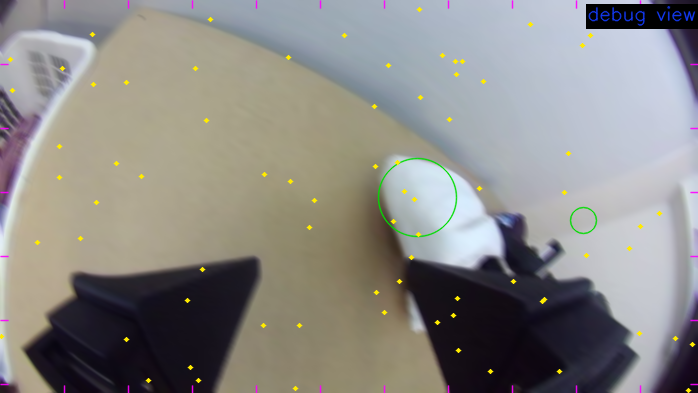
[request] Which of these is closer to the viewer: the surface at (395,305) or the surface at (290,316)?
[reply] the surface at (290,316)
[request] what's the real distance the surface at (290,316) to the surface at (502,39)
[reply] 55.5 centimetres
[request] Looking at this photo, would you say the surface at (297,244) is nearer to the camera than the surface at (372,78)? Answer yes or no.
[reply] yes
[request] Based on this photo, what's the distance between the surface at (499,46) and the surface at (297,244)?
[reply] 48.0 centimetres
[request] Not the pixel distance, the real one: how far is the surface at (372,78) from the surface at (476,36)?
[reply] 22.2 centimetres
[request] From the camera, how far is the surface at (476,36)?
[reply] 30.8 centimetres
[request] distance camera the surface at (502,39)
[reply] 29.3 centimetres
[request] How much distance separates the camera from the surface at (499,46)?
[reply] 31.0 centimetres
